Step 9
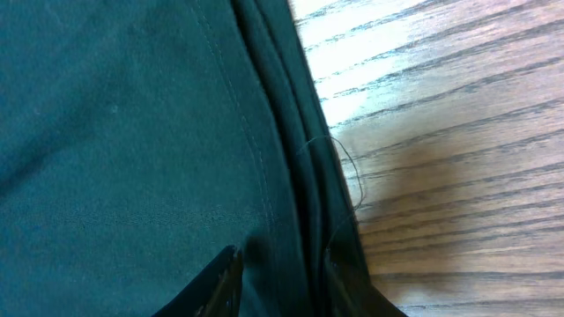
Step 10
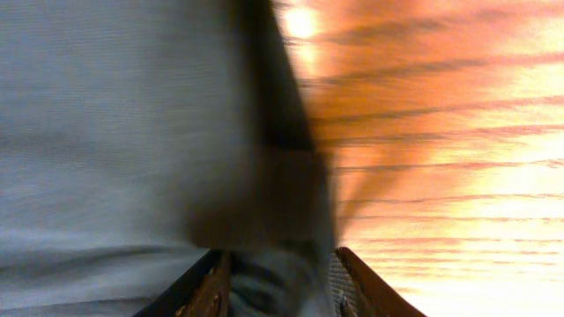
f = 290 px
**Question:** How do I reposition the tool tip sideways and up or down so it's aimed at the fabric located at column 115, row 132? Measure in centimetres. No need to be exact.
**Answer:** left: 5, up: 4

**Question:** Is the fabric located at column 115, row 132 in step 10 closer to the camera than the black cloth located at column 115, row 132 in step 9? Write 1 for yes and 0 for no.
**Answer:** 1

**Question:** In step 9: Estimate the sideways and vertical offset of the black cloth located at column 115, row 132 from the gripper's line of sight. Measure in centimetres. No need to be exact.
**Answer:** left: 7, up: 3

